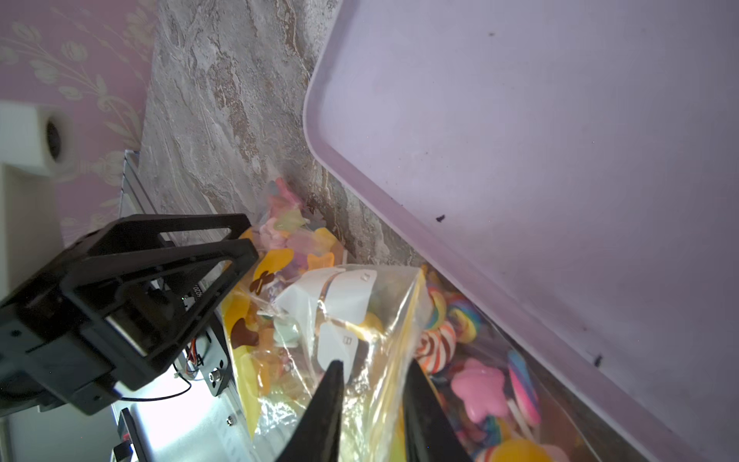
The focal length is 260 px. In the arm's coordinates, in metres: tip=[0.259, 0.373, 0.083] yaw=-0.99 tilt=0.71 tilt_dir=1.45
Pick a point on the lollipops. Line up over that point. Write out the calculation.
Lollipops: pixel (438, 343)
Going straight down, the gripper lands at: (372, 372)
Gap right in the picture ≈ 0.009 m
Gap up in the picture ≈ -0.004 m
Picture right, in the arm's axes = (cos(yaw), sin(yaw)) = (cos(-0.99), sin(-0.99)) = (0.549, -0.836)
Picture up, in the arm's axes = (-sin(yaw), cos(yaw)) = (0.836, 0.549)
Move = gap right × picture right + gap up × picture up = 0.009 × (0.549, -0.836) + (-0.004) × (0.836, 0.549) = (0.002, -0.010) m
Target = tip + move = (0.259, 0.373) + (0.002, -0.010) = (0.261, 0.363) m
Length of the move = √(0.002² + (-0.010)²) = 0.010 m
Lined up before moving (within 0.02 m)? 0.010 < 0.02, so yes
